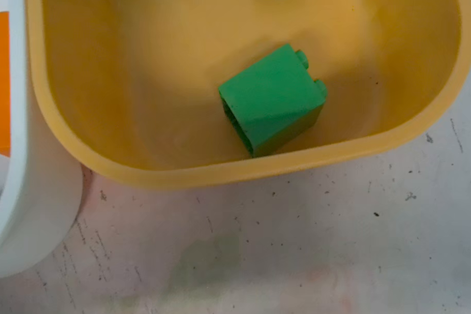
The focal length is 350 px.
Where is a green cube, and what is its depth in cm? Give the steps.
Position in the image: (271, 98)
Opposite edges: (234, 126), (311, 77)
Size in the image = sqrt((311 - 234)^2 + (126 - 77)^2) = 91 px
True size ≈ 4.1 cm
Depth = focal length * true size / size in the image = 350 * 4.1 / 91 = 15.8 cm
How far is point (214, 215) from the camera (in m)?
0.183
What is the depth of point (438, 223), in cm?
18.2
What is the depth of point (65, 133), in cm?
12.2
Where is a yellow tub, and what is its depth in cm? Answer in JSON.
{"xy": [136, 53], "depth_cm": 19.4}
